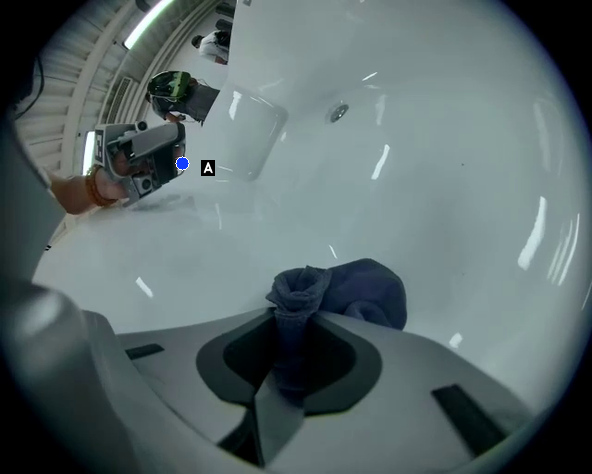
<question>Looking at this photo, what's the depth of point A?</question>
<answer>about 21.2 cm</answer>
